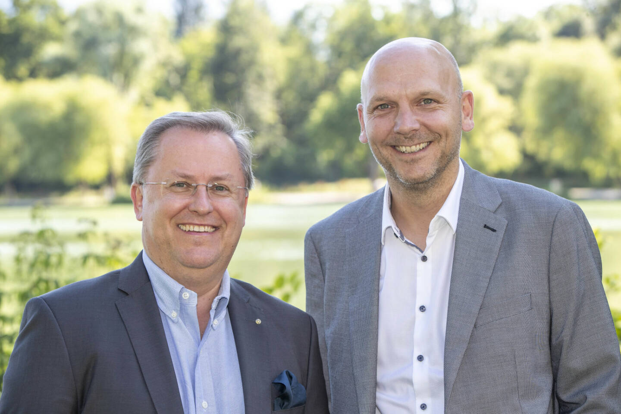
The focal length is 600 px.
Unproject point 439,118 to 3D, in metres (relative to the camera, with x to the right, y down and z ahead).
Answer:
(0.51, -0.35, 2.40)

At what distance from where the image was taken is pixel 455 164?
248 cm

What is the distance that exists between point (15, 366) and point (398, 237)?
1.47 meters

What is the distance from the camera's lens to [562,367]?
2176 mm

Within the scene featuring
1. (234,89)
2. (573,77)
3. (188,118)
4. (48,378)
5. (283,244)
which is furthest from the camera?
(234,89)

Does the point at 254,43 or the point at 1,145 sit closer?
the point at 1,145

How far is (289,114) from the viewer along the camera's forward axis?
54375mm

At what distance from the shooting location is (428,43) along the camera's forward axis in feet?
8.09

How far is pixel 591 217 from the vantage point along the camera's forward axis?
24.8 m

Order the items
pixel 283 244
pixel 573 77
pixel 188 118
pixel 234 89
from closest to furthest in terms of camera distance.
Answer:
pixel 188 118, pixel 283 244, pixel 573 77, pixel 234 89

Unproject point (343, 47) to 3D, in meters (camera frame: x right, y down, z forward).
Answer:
(2.88, -14.16, 53.38)

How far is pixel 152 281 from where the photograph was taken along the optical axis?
211 cm

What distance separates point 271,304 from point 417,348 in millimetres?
581

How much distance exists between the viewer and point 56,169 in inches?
1625

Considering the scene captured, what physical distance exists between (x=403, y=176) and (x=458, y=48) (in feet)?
161

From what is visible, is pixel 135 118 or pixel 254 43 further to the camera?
pixel 254 43

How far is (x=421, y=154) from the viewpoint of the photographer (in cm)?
238

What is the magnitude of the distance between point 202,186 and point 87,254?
2.48 meters

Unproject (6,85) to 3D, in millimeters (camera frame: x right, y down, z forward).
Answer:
(-20880, -8361, 41344)

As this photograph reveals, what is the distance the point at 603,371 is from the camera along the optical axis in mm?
2139

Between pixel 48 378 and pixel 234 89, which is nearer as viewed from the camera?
pixel 48 378

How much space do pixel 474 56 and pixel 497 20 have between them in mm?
4418

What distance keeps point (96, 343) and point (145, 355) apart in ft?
0.50
